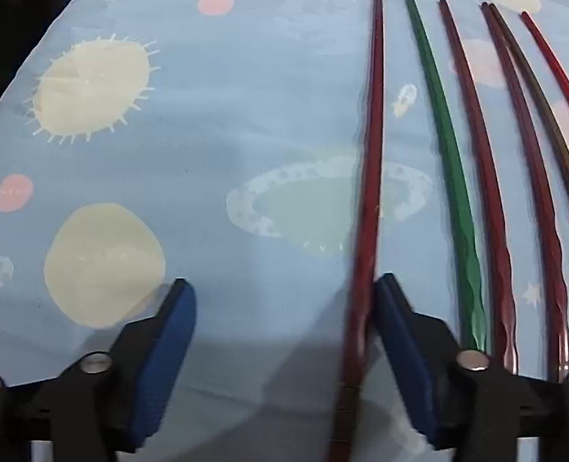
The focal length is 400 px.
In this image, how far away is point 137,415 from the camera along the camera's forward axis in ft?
0.223

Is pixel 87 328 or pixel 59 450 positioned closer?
pixel 59 450

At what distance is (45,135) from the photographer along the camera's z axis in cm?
15.3

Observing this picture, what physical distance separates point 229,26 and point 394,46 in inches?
3.24

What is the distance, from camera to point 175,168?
14.6cm

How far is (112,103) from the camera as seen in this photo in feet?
0.521

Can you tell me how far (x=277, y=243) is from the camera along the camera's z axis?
0.440ft

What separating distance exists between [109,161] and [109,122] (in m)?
0.021

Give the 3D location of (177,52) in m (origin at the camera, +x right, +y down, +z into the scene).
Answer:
(-0.051, -0.083, 0.170)

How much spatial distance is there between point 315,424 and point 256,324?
36mm

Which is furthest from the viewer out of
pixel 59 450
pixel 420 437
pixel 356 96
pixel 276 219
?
pixel 356 96

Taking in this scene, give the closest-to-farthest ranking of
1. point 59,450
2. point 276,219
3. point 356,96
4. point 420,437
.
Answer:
1. point 59,450
2. point 420,437
3. point 276,219
4. point 356,96

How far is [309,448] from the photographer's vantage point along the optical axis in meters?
0.108

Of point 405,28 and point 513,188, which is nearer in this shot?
point 513,188

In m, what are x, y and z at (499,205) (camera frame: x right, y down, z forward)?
(0.082, -0.008, 0.137)

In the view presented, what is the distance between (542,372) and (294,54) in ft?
0.549

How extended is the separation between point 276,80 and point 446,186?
0.273ft

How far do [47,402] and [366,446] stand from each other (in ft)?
0.292

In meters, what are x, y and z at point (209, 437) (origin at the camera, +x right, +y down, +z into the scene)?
(-0.023, 0.064, 0.109)

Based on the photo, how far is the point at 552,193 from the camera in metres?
0.140

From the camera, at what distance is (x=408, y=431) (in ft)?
0.359

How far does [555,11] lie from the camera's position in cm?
19.2

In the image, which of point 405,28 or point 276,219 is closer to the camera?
point 276,219
